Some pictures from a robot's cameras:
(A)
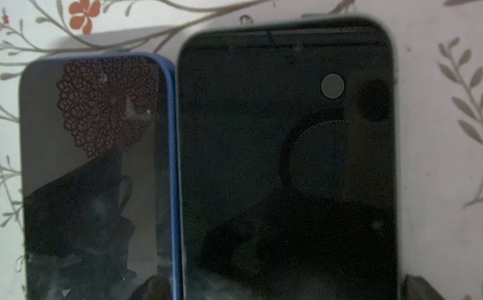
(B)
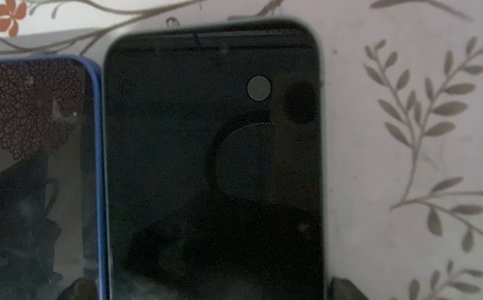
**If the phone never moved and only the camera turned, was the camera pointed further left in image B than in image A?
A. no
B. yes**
A

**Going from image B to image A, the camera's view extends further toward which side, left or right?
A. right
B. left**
B

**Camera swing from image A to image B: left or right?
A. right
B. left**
A

